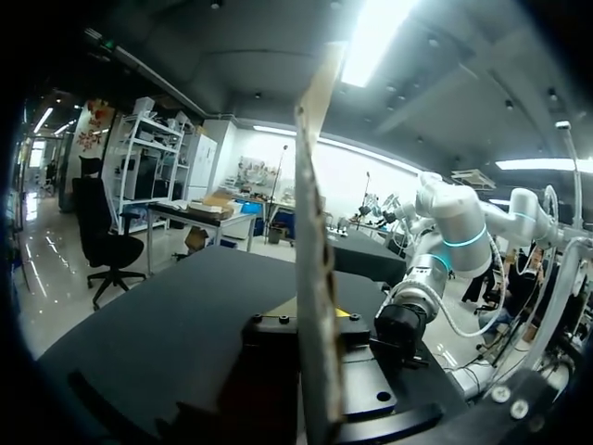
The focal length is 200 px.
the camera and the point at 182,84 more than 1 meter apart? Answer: yes
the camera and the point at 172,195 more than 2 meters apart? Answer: yes
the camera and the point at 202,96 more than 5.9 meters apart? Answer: no
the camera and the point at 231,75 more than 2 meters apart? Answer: yes
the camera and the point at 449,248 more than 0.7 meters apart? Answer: no
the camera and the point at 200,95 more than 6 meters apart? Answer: no
